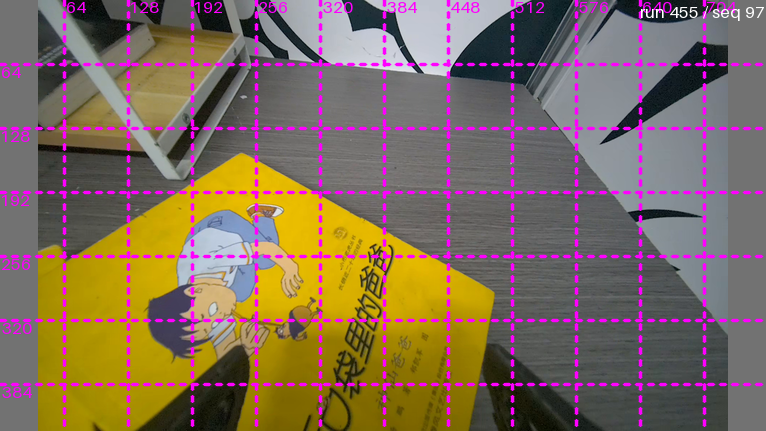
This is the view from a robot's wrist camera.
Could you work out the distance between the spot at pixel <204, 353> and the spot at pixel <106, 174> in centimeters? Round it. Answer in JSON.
{"result_cm": 18}

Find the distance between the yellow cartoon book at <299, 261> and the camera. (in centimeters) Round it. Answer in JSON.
{"result_cm": 15}

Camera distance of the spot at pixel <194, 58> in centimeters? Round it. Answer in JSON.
{"result_cm": 24}

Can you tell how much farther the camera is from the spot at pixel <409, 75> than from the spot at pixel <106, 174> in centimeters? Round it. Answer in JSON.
{"result_cm": 17}

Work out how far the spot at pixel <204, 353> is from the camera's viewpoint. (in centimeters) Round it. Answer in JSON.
{"result_cm": 12}

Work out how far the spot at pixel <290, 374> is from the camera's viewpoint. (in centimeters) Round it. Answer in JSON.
{"result_cm": 12}

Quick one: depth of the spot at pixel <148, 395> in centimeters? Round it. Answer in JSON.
{"result_cm": 10}

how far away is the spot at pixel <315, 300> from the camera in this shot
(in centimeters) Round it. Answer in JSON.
{"result_cm": 14}

